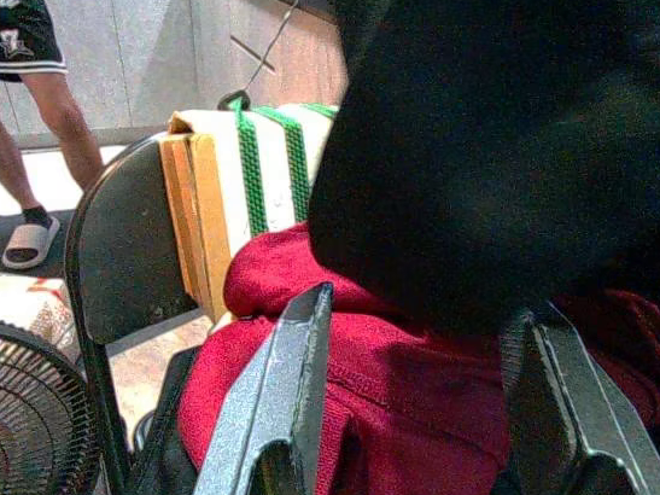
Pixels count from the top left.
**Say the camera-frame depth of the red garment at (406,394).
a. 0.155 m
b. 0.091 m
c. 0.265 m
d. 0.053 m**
a. 0.155 m

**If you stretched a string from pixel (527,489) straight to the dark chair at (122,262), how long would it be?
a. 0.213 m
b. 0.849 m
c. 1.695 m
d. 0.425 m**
d. 0.425 m

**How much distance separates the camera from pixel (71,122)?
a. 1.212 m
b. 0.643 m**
a. 1.212 m

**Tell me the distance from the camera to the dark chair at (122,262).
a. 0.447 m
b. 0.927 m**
a. 0.447 m

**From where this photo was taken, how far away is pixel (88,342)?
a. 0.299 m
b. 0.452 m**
b. 0.452 m

